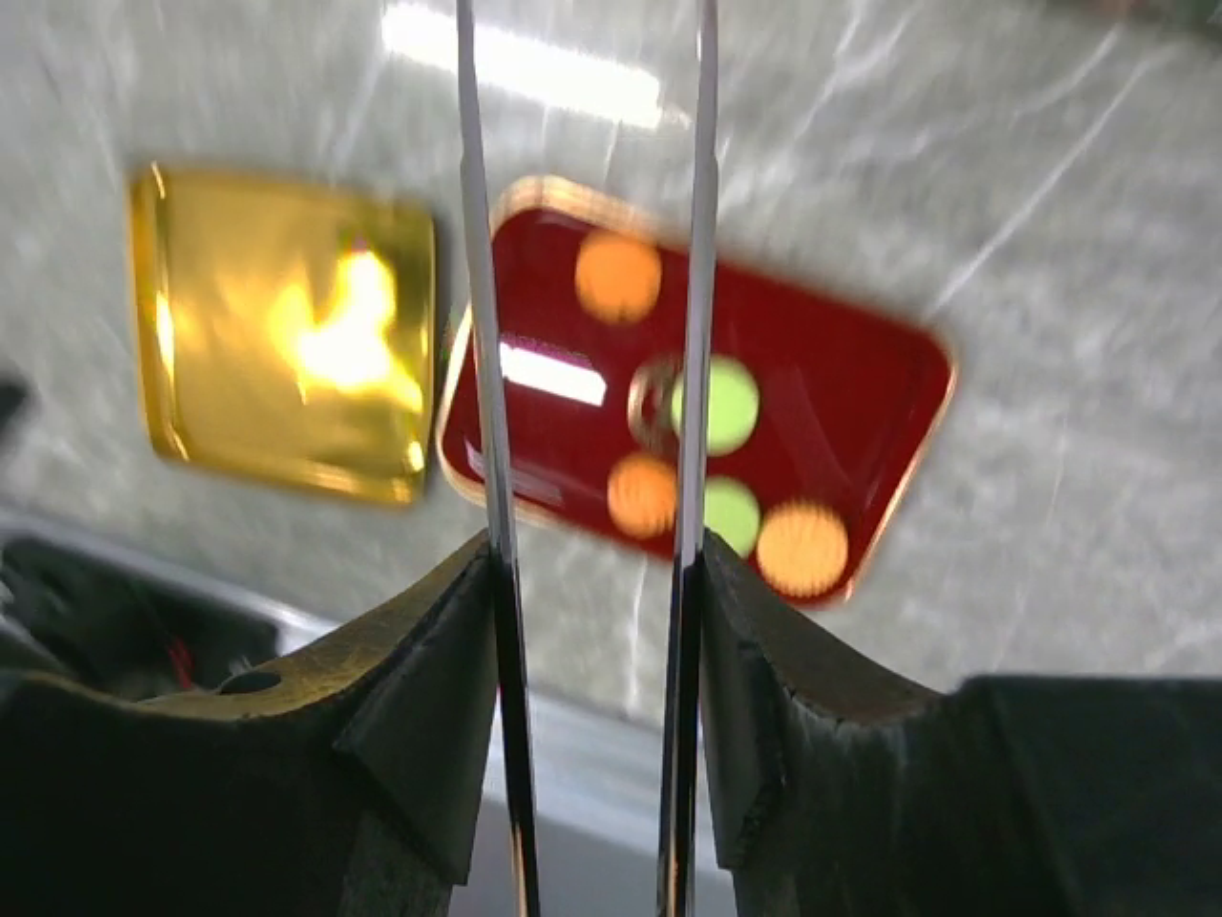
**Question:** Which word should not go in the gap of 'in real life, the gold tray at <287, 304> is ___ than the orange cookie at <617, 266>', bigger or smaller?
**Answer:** smaller

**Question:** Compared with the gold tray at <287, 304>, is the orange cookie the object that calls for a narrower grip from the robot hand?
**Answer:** yes

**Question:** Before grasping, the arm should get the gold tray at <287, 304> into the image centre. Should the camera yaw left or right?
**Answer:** left

